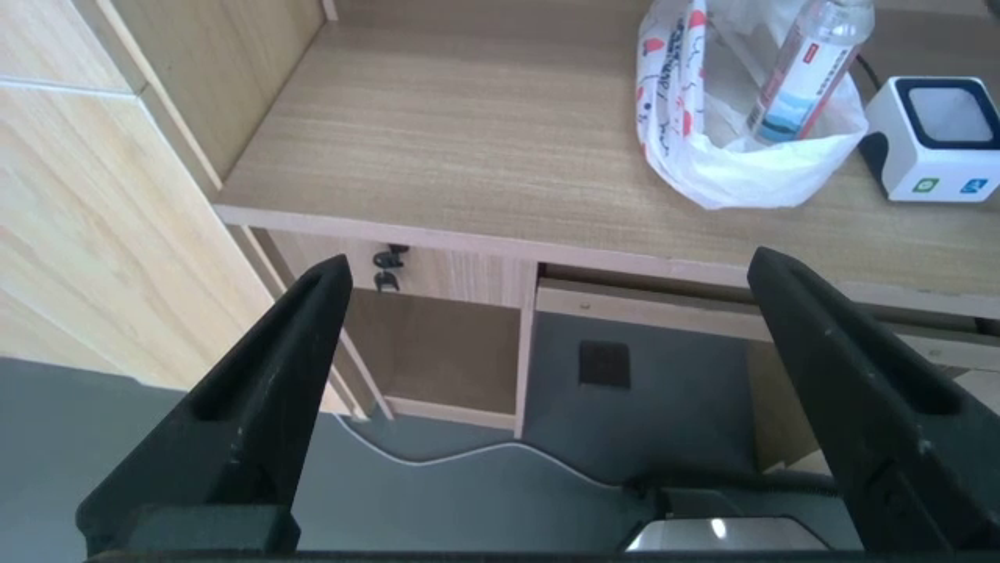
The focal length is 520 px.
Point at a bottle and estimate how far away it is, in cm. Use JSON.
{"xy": [797, 107], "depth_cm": 44.7}
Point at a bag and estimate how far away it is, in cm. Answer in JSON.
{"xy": [692, 119], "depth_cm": 44.7}
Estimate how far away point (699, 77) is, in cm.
49.1
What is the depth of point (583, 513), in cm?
101.1
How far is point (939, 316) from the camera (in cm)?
52.1
